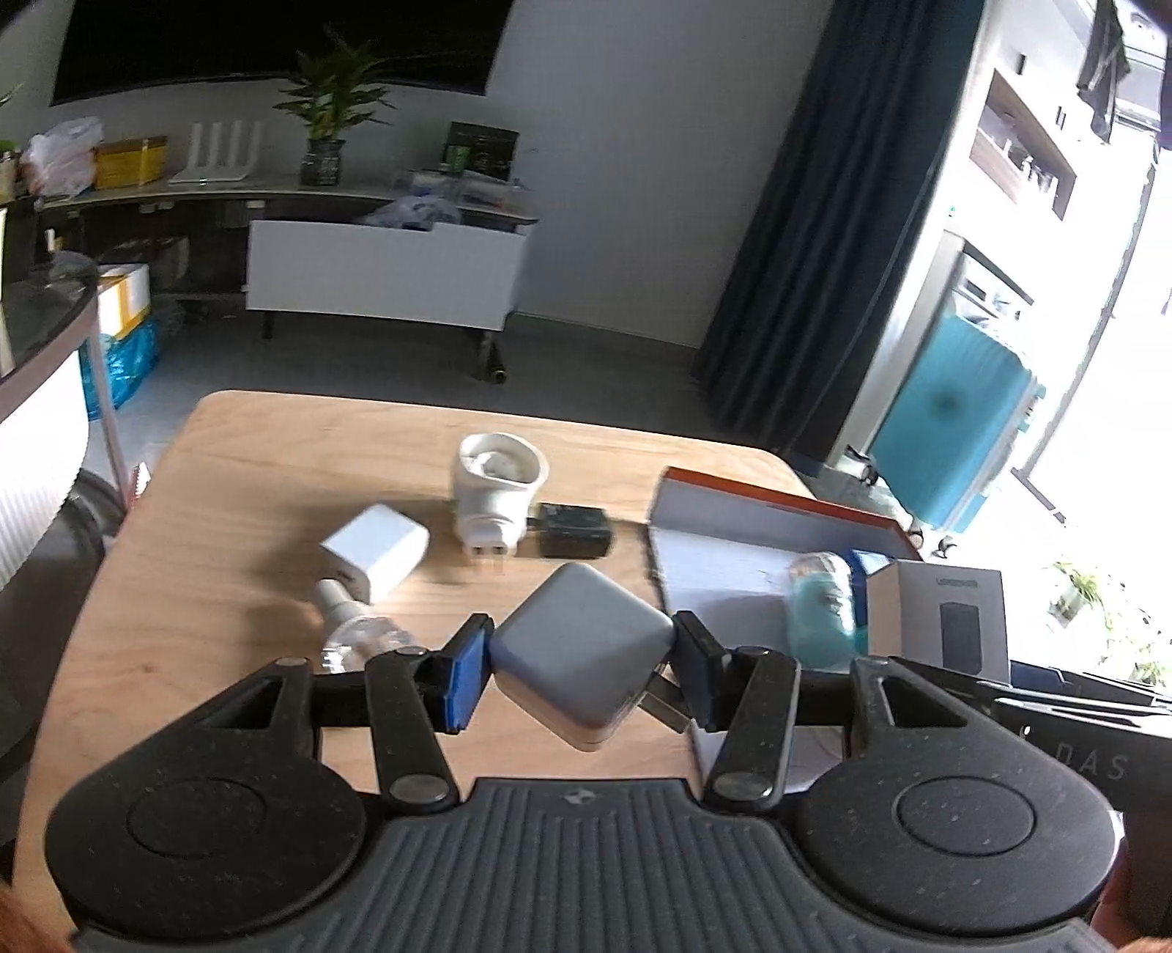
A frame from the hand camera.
To slide the black charger at pixel column 576, row 530 horizontally in the image until it touches the white charger at pixel column 378, row 553, which way does the black charger at pixel column 576, row 530 move, right or left? Left.
If a person looks straight into the lens, is the black charger at pixel column 576, row 530 on their right side relative to the white charger at pixel column 378, row 553? No.
